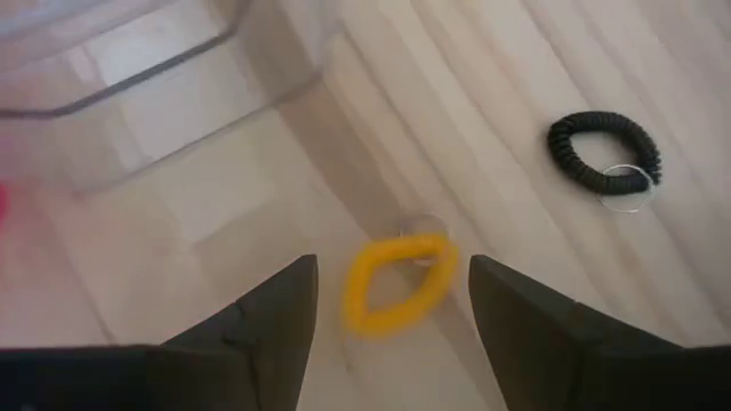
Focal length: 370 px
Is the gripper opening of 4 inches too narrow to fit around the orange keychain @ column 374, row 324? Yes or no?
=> No.
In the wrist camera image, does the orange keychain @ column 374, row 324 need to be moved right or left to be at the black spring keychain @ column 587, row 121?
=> Right.
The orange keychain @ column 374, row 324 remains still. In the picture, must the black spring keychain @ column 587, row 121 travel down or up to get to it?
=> Down.
